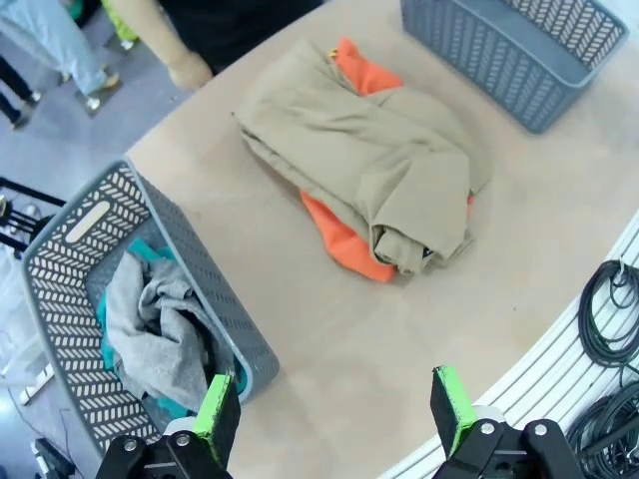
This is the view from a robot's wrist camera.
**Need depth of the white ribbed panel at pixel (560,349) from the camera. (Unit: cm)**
49.5 cm

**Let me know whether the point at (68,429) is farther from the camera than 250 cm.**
no

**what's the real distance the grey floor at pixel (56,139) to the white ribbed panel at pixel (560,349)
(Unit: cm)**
253.7 cm

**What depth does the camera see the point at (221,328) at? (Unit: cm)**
30.1 cm

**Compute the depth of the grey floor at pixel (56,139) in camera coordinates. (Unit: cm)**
171.2 cm

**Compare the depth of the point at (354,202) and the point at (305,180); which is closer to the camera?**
the point at (354,202)

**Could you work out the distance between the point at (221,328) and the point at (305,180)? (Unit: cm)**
18.8 cm

